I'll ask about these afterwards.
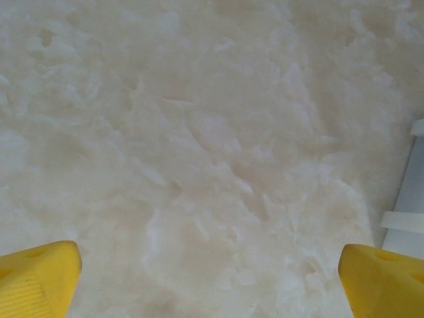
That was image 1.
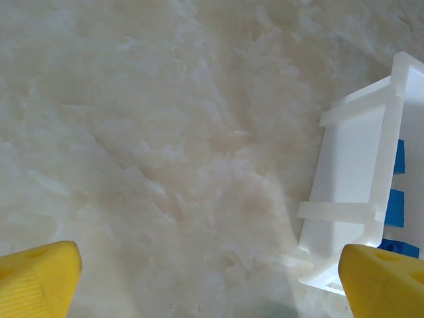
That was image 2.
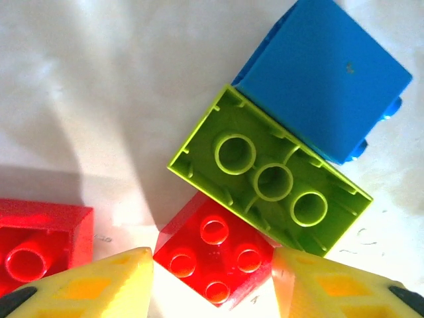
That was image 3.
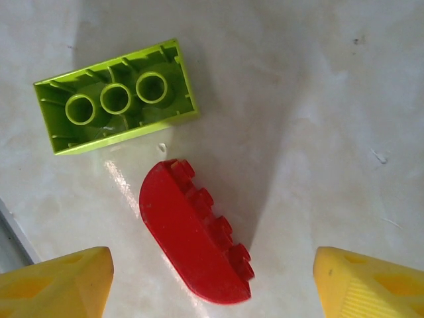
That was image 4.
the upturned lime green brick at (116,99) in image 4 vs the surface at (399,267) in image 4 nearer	The surface at (399,267) in image 4
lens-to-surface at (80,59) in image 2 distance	196 mm
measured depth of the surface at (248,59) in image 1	219 mm
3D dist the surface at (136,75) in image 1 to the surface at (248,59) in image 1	93 mm
